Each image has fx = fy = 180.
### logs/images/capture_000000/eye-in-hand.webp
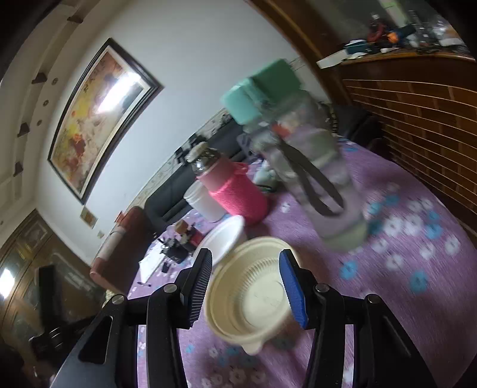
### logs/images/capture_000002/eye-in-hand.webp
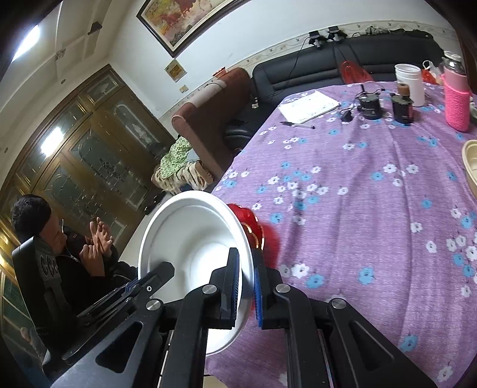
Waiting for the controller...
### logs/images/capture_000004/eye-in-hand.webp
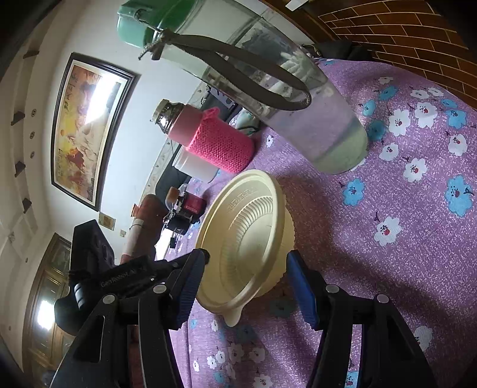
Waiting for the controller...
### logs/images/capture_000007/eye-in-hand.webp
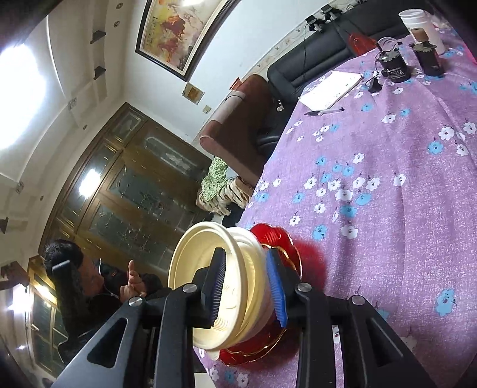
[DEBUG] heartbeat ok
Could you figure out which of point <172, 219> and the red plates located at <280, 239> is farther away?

point <172, 219>

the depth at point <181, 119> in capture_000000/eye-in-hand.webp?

147.1 cm

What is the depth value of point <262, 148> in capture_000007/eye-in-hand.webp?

139.7 cm

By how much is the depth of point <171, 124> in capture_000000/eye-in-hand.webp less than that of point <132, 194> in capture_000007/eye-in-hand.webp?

116.1 cm

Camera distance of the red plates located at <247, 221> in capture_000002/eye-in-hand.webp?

27.8 cm

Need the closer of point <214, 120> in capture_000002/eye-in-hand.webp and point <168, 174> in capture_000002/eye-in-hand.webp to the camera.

point <214, 120> in capture_000002/eye-in-hand.webp

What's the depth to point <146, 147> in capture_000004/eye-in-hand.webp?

158.5 cm

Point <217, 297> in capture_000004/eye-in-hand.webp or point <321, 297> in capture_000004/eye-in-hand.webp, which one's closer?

point <321, 297> in capture_000004/eye-in-hand.webp

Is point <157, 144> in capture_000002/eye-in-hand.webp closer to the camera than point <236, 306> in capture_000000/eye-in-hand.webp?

no

